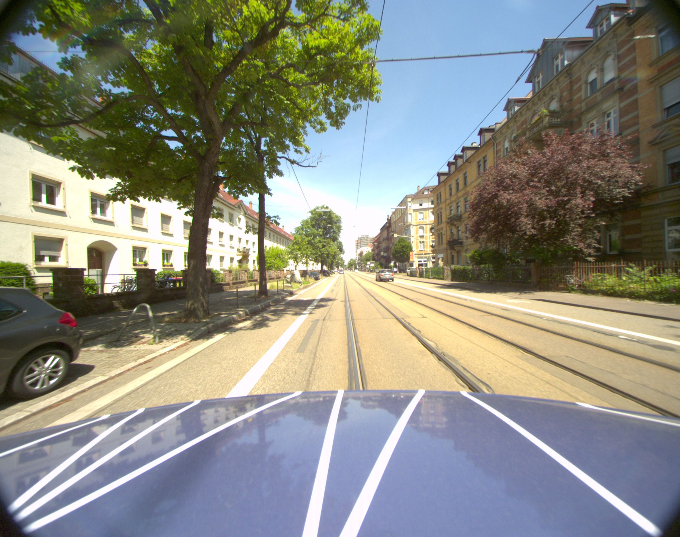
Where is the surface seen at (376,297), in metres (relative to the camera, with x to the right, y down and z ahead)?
(1.99, 1.53, 13.60)

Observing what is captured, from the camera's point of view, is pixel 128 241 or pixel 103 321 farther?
pixel 128 241

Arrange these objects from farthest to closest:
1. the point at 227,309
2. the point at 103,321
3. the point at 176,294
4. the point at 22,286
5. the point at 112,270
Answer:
the point at 112,270 > the point at 176,294 > the point at 227,309 > the point at 103,321 > the point at 22,286

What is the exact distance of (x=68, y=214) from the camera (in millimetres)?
12938

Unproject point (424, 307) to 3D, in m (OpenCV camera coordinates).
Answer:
(3.46, 1.50, 9.87)

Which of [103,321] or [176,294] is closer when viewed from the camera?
[103,321]

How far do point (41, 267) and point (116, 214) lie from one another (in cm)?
514

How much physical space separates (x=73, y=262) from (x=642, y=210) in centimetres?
3191

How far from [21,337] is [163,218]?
68.6 ft

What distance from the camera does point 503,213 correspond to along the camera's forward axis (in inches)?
614

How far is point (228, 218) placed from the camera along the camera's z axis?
31110mm

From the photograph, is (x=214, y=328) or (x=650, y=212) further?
(x=650, y=212)

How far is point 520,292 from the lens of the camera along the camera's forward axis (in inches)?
548

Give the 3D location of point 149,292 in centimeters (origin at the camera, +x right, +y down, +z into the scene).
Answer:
(-871, 98, 1084)

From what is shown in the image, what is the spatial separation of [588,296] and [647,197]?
8.28 m

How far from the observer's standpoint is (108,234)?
15.1 m

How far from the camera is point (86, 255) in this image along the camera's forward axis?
45.4ft

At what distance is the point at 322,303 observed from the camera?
1199 cm

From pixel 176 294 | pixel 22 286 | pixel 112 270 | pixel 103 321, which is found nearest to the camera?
pixel 22 286

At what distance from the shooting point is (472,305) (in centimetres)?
999

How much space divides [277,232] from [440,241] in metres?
34.0

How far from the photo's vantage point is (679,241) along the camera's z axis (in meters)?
13.5

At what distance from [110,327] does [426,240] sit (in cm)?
6200
